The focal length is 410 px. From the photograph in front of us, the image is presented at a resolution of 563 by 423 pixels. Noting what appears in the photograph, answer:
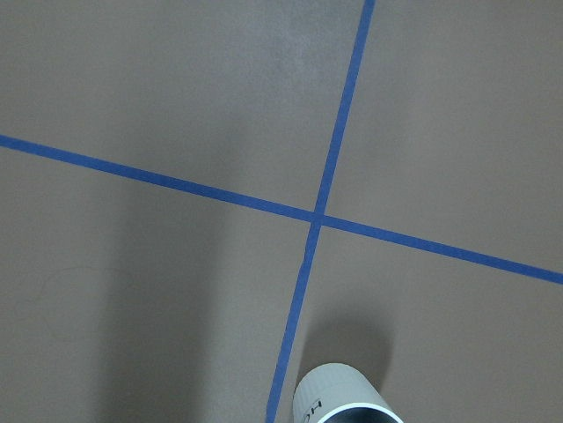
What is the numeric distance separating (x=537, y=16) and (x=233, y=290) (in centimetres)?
40.2

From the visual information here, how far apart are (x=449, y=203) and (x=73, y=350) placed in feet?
1.221

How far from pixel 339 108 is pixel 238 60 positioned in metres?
0.106

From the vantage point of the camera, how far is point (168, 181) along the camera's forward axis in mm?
375

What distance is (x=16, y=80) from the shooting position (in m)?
0.370

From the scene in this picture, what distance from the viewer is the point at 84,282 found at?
36.7 cm

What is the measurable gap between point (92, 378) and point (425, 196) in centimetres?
34.8

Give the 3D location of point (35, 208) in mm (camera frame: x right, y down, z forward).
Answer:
(-223, -2, 366)

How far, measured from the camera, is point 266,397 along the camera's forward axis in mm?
372

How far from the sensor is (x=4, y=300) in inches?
14.24

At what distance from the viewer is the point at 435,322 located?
38.5cm

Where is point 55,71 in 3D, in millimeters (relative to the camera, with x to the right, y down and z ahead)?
(-208, -127, 372)

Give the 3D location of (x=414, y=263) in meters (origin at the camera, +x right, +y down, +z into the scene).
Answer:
(0.125, 0.050, 0.386)

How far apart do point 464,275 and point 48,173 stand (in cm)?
39.8

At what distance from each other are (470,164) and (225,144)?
0.235m

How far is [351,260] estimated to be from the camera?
0.382m

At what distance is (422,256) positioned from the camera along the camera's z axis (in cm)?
38.7

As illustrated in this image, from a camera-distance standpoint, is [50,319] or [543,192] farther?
[543,192]

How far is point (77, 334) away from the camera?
364 mm

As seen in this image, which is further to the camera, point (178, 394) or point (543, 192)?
point (543, 192)
